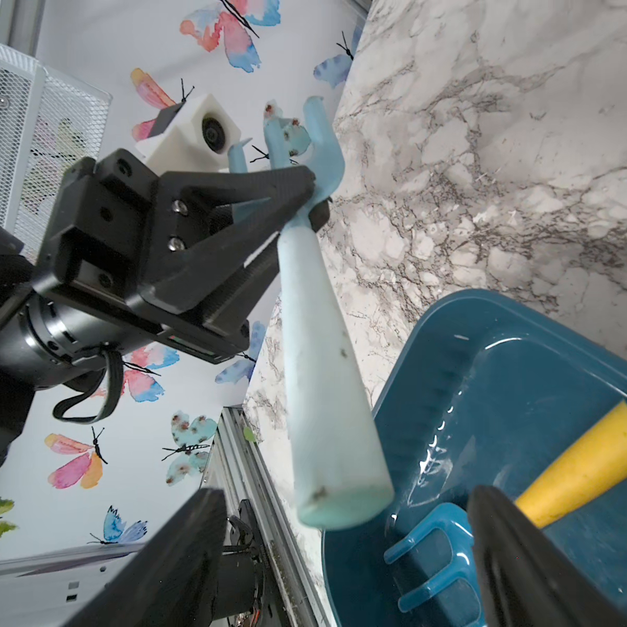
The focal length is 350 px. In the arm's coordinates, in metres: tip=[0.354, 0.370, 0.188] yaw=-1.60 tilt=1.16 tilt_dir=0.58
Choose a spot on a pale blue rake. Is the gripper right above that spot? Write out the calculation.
Pale blue rake: pixel (321, 352)
Going straight down, the gripper lands at: (354, 514)
Offset right in the image ≈ 0.001 m
Offset up in the image ≈ 0.039 m
Image right, in the arm's axes = (cos(yaw), sin(yaw)) = (cos(-1.60), sin(-1.60)) = (-0.029, -1.000)
Image up, in the arm's axes = (-sin(yaw), cos(yaw)) = (1.000, -0.029)
Move = offset right × image right + offset up × image up = 0.001 × (-0.029, -1.000) + 0.039 × (1.000, -0.029) = (0.039, -0.002) m
Goal = tip + move = (0.354, 0.370) + (0.039, -0.002) = (0.393, 0.368) m
Length of the move = √(0.039² + (-0.002)²) = 0.039 m
Lined up (within 0.02 m)? 0.039 ≥ 0.02, so no
